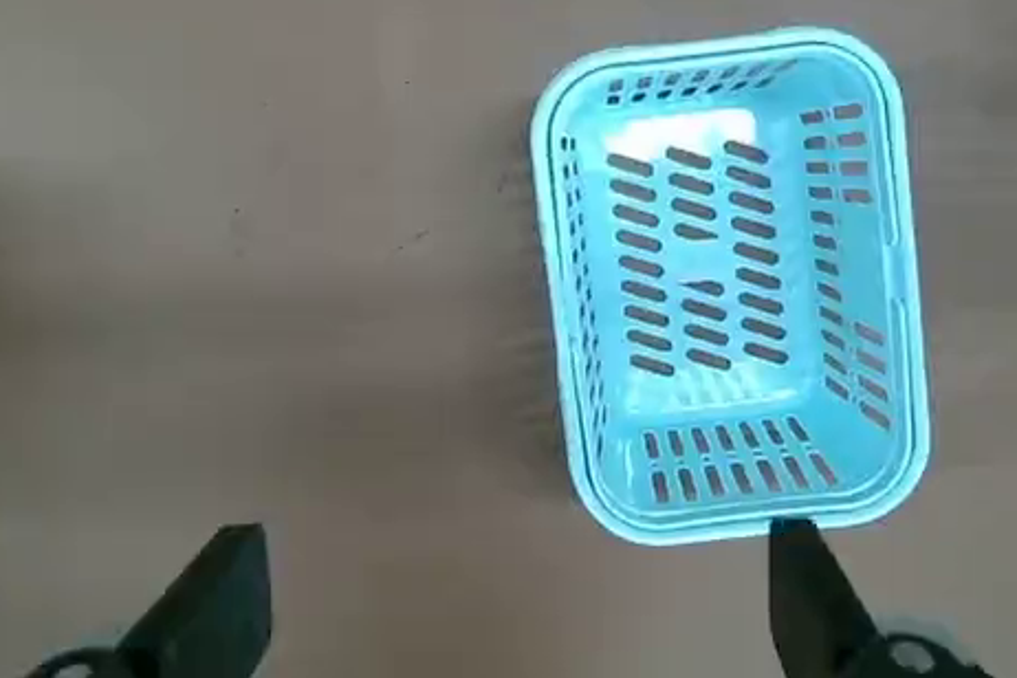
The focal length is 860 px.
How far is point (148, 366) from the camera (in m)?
0.627
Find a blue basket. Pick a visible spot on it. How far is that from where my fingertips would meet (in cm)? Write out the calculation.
Where the fingertips would meet: pixel (526, 527), depth ≈ 15.6 cm
Blue basket: pixel (725, 315), depth ≈ 61.2 cm
Ahead = object depth - fingertip depth = 61.2 - 15.6 = 45.6 cm
Right of the fingertips ≈ 11.8 cm
Down from the fingertips ≈ 0.8 cm
Distance = √(ahead² + right² + down²) = √(45.6² + 11.8² + 0.8²) = 47.1 cm
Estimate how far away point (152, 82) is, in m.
0.612
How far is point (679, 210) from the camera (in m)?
0.607
